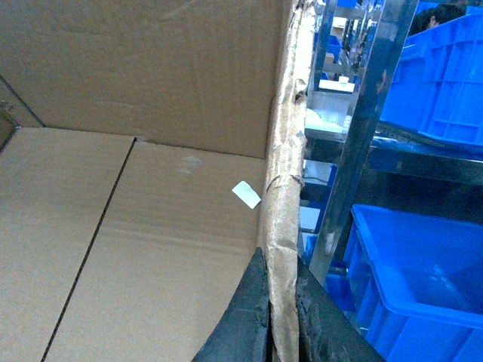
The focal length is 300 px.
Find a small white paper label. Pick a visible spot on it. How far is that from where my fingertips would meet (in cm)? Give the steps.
Where the fingertips would meet: at (273, 254), depth ≈ 10.1 cm
Small white paper label: at (246, 194), depth ≈ 30.2 cm
Ahead = object depth - fingertip depth = 30.2 - 10.1 = 20.1 cm
Right of the fingertips ≈ -1.0 cm
Down from the fingertips ≈ -1.5 cm
Straight-line distance = √(ahead² + right² + down²) = √(20.1² + (-1.0)² + (-1.5)²) = 20.2 cm
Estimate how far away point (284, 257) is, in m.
0.079
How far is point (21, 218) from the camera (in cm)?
28.4
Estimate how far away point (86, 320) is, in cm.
24.1
